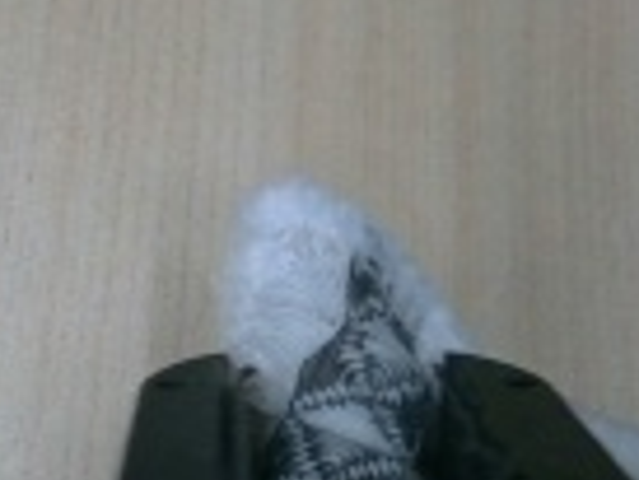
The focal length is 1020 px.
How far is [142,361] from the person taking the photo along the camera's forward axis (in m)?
0.12

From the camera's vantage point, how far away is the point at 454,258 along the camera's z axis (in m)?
0.13

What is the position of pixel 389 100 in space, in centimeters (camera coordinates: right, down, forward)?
(0.9, -1.8, 13.7)

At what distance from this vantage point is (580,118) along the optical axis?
13.8cm

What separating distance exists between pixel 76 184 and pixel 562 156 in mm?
62

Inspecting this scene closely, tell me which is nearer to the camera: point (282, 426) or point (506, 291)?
point (282, 426)

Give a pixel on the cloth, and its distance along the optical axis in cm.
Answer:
(319, 286), 8.9 cm

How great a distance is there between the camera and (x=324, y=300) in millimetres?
89

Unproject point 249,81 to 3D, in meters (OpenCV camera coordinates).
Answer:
(-0.009, -0.020, 0.137)

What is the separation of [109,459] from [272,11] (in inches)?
2.56

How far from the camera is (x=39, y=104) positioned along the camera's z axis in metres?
0.13

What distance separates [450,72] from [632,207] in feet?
0.10

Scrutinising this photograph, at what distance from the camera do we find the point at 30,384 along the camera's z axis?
0.382 feet

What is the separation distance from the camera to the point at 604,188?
13.3 centimetres

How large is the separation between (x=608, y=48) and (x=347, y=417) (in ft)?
0.26

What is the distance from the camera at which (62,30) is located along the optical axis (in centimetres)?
13.8

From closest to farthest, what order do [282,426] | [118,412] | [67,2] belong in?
[282,426]
[118,412]
[67,2]

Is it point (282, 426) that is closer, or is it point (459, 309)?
point (282, 426)
